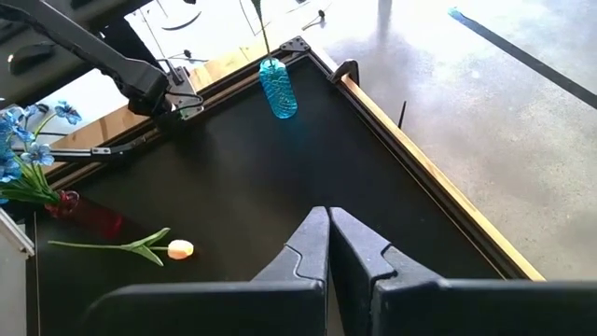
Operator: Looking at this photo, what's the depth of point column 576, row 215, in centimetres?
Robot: 127.1
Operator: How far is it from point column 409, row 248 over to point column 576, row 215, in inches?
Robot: 49.3
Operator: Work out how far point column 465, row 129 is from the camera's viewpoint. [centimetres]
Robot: 156.7
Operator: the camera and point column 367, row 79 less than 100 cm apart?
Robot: no
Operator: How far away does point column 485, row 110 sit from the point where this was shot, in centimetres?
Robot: 160.3
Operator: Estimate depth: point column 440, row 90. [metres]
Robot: 1.724
